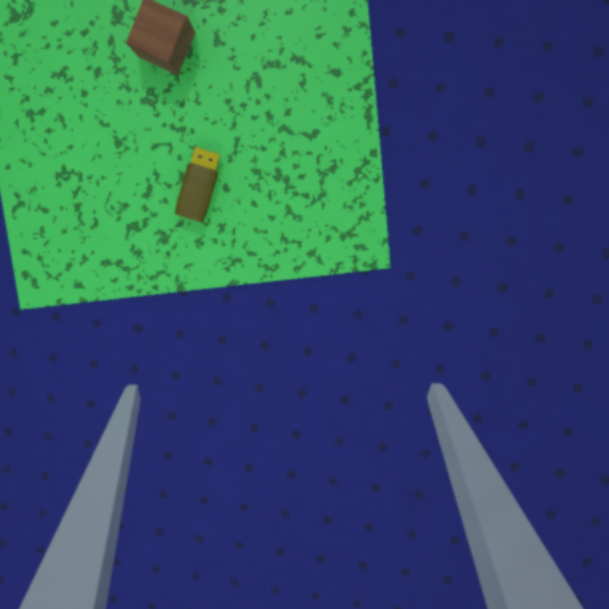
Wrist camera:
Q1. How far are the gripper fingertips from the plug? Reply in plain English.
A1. Something like 177 millimeters.

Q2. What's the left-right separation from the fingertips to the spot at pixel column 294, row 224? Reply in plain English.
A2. About 16 millimeters to the right, I think.

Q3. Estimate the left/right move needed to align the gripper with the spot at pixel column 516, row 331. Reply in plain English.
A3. That's 138 millimeters to the right.

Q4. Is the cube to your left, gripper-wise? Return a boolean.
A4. True

